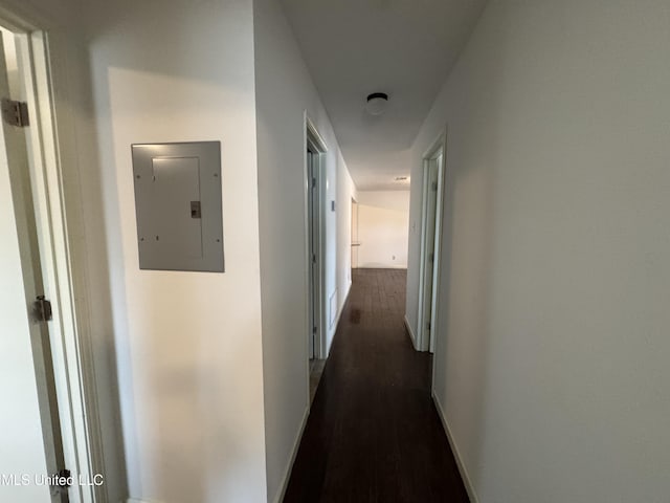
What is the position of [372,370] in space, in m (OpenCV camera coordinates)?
(0.36, 1.16, 2.76)

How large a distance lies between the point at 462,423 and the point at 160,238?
6.07ft

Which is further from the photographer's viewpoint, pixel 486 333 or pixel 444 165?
pixel 444 165

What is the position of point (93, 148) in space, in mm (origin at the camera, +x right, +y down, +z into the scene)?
(-1022, -437, 1202)

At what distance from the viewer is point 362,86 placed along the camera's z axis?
2125mm

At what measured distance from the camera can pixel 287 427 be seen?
1606 millimetres

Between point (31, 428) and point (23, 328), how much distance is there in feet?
1.47

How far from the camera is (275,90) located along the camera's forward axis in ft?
4.28

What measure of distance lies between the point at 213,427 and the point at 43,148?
132 cm

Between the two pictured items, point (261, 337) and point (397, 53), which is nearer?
point (261, 337)

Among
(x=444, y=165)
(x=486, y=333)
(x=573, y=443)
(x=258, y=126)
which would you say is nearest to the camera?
(x=573, y=443)

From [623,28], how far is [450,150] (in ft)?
4.29

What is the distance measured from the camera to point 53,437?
4.08 ft

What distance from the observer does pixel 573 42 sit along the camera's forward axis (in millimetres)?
786

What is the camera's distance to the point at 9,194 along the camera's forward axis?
1.10m

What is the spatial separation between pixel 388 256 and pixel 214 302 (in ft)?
25.1

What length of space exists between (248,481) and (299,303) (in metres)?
0.92

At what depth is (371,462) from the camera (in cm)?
171

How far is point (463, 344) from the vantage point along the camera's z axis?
163 cm

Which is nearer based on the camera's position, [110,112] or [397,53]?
[110,112]

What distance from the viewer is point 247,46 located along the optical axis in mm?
1062

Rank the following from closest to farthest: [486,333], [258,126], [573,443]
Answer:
1. [573,443]
2. [258,126]
3. [486,333]

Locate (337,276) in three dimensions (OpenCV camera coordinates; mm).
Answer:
(37, 344, 3971)
